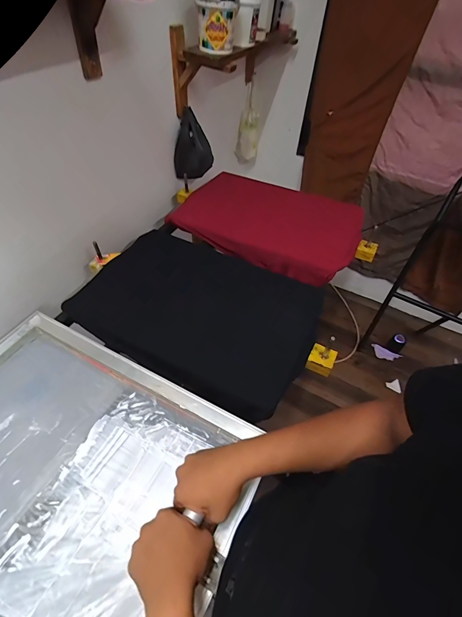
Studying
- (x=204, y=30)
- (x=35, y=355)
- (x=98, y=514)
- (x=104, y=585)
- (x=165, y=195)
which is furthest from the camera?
(x=165, y=195)

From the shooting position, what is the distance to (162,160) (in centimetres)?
118.7

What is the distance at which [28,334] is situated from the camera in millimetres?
764

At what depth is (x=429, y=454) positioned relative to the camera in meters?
0.374

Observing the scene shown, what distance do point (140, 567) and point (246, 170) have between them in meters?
1.707

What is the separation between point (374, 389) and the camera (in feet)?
5.676

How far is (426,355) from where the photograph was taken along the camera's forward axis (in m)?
1.846

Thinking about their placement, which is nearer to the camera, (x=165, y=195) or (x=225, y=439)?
(x=225, y=439)

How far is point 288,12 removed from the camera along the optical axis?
1141 millimetres

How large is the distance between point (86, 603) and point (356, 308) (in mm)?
1988

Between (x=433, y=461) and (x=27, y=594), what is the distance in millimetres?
615

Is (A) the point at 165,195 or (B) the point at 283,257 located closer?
(B) the point at 283,257

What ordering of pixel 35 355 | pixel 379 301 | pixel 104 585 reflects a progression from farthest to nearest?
1. pixel 379 301
2. pixel 35 355
3. pixel 104 585

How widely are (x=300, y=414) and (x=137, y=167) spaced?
1.310 m

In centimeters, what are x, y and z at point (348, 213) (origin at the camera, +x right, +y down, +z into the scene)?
(42.8, -34.4, 112.7)

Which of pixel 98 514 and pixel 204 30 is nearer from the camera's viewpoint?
pixel 98 514

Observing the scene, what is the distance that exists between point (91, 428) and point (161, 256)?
0.574m

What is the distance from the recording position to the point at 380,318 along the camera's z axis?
1992 millimetres

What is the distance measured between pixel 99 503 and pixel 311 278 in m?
0.809

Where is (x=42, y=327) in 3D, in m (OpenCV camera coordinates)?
(-0.464, 0.046, 0.762)

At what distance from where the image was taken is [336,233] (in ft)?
3.842

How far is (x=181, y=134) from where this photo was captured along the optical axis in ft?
3.788

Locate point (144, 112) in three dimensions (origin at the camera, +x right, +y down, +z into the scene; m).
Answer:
(-0.297, -0.669, 1.056)
